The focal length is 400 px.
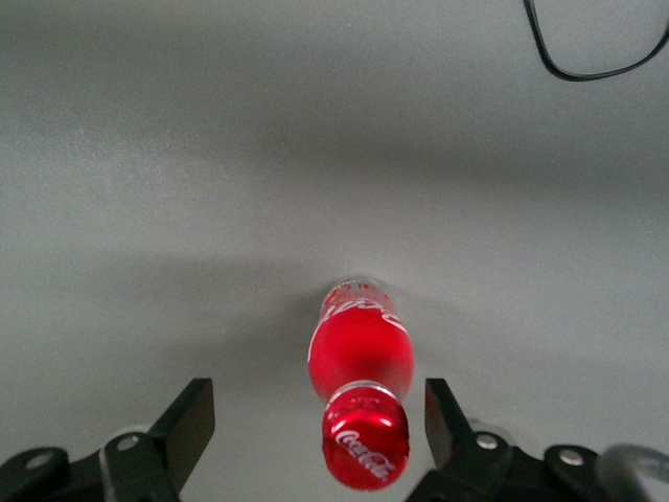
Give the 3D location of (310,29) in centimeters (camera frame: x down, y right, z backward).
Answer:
(-15.7, -2.0, -28.2)

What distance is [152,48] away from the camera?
28.4 cm

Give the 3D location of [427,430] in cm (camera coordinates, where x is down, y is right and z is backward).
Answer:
(6.1, 3.0, -13.6)

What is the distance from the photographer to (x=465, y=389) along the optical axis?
303 mm

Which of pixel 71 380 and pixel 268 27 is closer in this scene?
pixel 268 27

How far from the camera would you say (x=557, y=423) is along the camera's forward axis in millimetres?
305

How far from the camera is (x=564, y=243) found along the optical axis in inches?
11.56

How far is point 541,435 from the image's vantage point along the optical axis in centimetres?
30.6

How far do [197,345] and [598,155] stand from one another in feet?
1.069

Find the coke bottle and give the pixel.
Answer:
[360,403]

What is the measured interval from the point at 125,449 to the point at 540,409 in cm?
30.0

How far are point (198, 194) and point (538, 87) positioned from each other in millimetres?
256

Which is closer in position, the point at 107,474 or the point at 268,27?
the point at 107,474

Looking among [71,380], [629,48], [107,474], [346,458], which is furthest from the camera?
[71,380]

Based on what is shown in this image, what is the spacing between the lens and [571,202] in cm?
29.1

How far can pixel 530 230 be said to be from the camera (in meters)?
0.293

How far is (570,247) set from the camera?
294mm

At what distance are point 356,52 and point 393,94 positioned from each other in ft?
0.128
